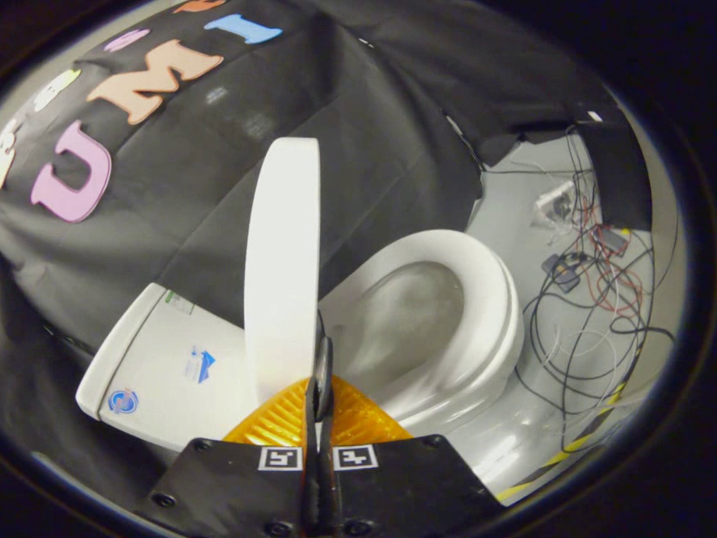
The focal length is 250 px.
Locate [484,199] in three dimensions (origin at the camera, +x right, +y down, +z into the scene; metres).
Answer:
(0.514, -0.317, 0.904)

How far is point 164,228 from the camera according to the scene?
0.52m

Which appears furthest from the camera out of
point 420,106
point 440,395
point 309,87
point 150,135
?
point 420,106

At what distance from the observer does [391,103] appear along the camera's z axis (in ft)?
2.36

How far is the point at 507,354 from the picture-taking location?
0.733 feet

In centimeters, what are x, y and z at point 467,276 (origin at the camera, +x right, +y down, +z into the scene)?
(13.3, 1.0, 29.0)

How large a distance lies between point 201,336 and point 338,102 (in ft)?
2.79

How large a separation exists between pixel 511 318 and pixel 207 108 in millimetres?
836

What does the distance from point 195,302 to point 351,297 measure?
0.45 meters

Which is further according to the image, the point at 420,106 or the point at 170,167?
the point at 420,106

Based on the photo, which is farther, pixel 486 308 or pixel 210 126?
pixel 210 126

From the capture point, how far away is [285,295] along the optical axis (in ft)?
0.38

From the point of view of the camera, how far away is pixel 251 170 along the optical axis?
1.972 feet

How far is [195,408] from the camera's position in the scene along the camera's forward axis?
0.26 m

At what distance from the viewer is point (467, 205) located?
0.90 m

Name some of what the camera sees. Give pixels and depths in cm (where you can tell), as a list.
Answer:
- white seat (489, 314): 24.5 cm
- white tank (166, 369): 27.9 cm
- white toilet lid (281, 260): 11.8 cm
- uncovered bowl (409, 323)
- pale floor (516, 213): 72.2 cm

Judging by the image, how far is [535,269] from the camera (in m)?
0.55
